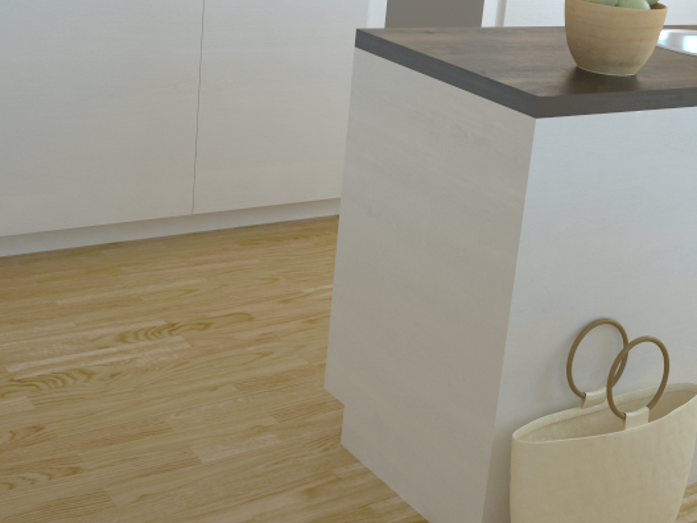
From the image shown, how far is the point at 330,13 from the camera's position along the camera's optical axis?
383 centimetres

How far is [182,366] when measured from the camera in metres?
3.05

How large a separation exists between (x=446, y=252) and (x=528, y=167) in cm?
31

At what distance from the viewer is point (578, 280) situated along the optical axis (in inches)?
87.8

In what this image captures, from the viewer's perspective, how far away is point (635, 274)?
91.3 inches

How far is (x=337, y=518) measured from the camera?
2470 mm

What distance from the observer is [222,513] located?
2.46m

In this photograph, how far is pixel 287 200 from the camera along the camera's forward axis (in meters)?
4.00

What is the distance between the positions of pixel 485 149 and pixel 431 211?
8.7 inches

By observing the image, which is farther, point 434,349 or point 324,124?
point 324,124

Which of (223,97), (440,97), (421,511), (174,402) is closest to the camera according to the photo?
(440,97)

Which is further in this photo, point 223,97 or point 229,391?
point 223,97

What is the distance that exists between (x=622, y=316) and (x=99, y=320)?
5.04 feet

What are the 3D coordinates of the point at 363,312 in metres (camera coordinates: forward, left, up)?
(2.59, -0.03, -0.11)

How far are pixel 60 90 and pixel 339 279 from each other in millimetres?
1251

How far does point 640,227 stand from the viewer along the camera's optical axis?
2.28 meters

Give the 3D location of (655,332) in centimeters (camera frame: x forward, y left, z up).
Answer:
(242, -64, -15)

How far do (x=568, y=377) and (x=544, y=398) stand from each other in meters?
0.06

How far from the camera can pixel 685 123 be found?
2.24 m

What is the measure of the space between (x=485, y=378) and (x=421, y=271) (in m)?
0.27

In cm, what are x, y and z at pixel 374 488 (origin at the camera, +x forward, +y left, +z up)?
(258, -6, -49)

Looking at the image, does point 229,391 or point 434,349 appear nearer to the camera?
point 434,349

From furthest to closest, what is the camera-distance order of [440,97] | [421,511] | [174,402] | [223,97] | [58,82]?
[223,97] → [58,82] → [174,402] → [421,511] → [440,97]
